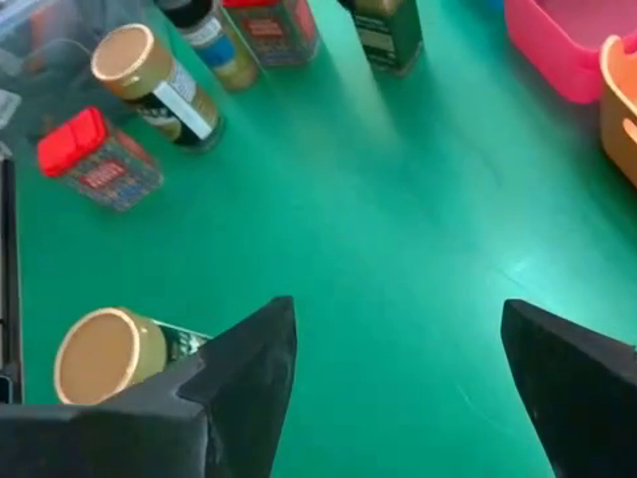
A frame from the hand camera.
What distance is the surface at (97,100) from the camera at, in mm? 477
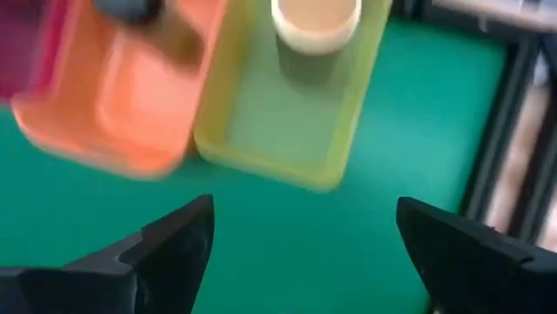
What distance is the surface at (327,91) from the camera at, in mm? 285
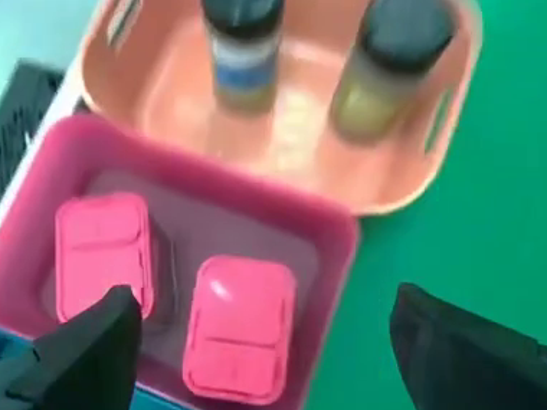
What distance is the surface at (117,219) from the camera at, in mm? 224
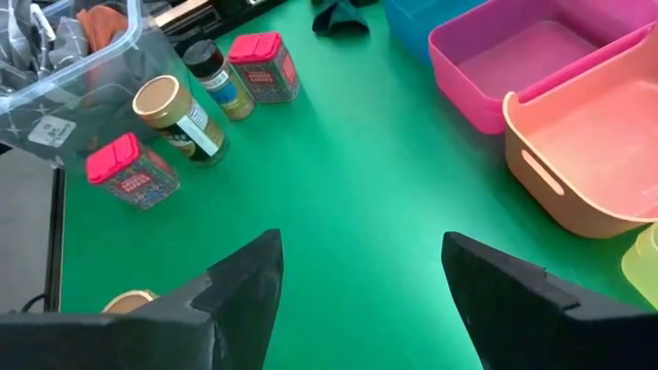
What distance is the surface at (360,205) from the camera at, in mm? 361
